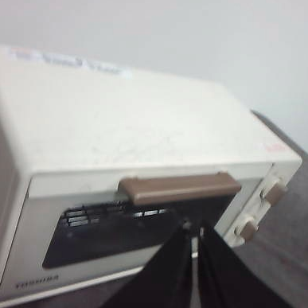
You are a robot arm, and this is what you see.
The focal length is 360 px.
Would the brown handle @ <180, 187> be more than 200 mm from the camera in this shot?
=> Yep.
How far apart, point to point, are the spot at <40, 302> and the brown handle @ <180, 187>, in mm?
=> 212 mm.
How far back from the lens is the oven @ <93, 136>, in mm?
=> 329 mm.
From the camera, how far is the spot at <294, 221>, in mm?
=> 743 mm.
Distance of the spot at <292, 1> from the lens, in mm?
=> 956 mm.
